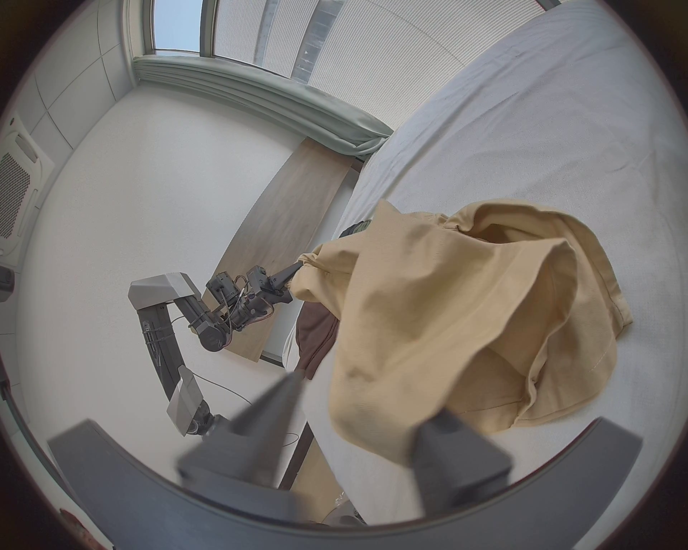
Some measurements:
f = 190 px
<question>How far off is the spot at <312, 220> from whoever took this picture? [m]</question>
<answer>From the viewpoint of this photo, the spot at <312, 220> is 1.066 m away.</answer>
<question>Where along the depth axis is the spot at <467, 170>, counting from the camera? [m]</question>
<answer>The estimated depth of the spot at <467, 170> from the camera is 0.272 m.</answer>
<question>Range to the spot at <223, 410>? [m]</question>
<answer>The estimated depth of the spot at <223, 410> from the camera is 0.756 m.</answer>
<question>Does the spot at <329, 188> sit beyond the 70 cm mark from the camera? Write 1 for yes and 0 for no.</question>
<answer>1</answer>
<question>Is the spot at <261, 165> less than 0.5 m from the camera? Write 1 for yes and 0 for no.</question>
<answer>0</answer>
